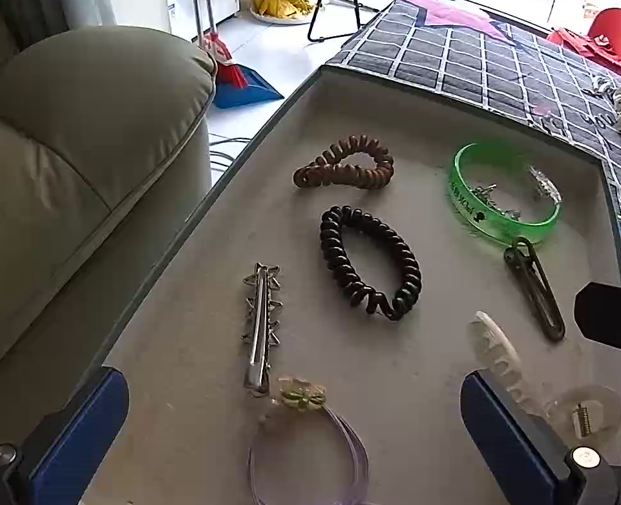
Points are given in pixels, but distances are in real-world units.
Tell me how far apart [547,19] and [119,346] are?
7.810 ft

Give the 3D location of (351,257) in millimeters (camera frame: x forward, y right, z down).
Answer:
(194, 20, 2)

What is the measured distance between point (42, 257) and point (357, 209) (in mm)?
332

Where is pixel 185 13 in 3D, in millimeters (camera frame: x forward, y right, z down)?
(1301, -475, -935)

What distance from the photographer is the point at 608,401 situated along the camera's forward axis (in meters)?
0.12

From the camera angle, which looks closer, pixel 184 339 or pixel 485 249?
pixel 184 339

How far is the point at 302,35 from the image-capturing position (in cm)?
163.1

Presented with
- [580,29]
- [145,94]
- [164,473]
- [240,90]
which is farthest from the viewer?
[580,29]

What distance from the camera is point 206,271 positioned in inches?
6.94

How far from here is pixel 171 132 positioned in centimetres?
42.7

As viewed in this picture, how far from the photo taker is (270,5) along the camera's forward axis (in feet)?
5.72

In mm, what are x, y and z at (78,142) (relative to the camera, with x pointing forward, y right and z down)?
(372, -252, -121)

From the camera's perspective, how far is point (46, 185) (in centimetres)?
34.9

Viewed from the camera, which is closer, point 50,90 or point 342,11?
point 50,90

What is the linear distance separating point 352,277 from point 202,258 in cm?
6.8

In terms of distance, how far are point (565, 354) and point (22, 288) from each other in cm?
46.0

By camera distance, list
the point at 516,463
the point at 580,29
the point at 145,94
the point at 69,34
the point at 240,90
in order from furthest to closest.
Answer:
the point at 580,29 > the point at 240,90 > the point at 69,34 > the point at 145,94 > the point at 516,463

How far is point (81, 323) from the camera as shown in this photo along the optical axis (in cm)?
41.8

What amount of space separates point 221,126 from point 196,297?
1.13 meters

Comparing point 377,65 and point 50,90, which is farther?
point 50,90

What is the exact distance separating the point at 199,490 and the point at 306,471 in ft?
0.14

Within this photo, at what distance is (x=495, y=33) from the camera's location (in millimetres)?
447

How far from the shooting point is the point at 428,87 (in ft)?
1.03
